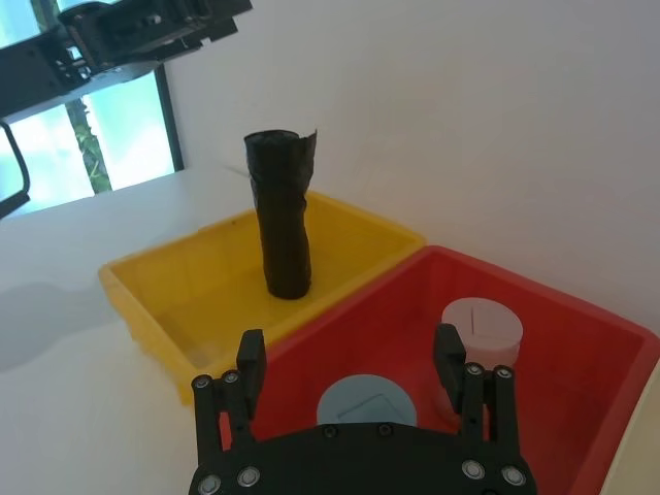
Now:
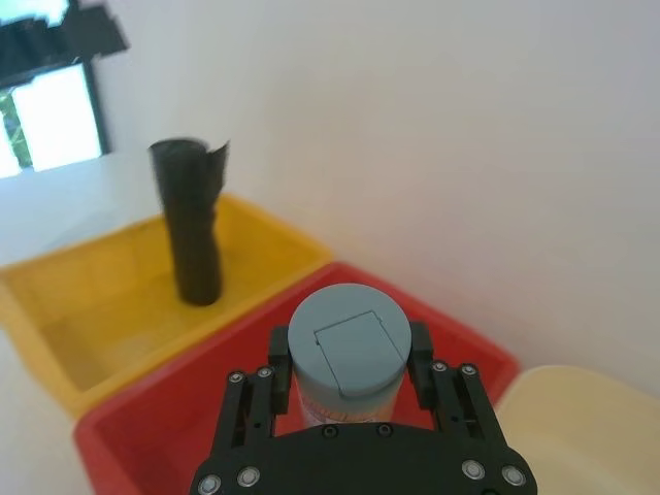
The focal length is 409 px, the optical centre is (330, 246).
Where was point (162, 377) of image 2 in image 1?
[275, 355]
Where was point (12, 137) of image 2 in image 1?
[91, 172]
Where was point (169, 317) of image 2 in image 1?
[262, 309]
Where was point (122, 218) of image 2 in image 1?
[204, 222]
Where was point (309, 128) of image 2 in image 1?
[389, 117]
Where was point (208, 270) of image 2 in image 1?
[299, 261]
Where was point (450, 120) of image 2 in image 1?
[548, 87]
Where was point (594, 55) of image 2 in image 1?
out of view
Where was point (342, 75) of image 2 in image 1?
[424, 58]
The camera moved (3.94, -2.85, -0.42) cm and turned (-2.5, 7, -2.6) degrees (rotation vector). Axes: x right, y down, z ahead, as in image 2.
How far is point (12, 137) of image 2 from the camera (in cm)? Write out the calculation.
Match in image 1: (91, 172)
Lens distortion: small
Without the rotation = (91, 172) rotated by (2.5, -7, 2.6) degrees = (20, 133)
Parallax in x = 20 - 12 = 8 px, too small to triangulate
Estimated depth ≈ 190.3 cm
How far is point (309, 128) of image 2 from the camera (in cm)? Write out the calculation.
Match in image 1: (389, 117)
Lens distortion: small
Without the rotation = (389, 117) rotated by (2.5, -7, 2.6) degrees = (345, 100)
Parallax in x = 345 - 309 = 36 px
Pixels from centre = 345 - 330 = 15 px
Depth = (focal length × move right - pixels from centre × move ahead) / parallax = (409 × 3.94 - 15 × (-0.42)) / 36 = (1611.46 - (-6.3)) / 36 = 1617.76 / 36 = 44.9 cm
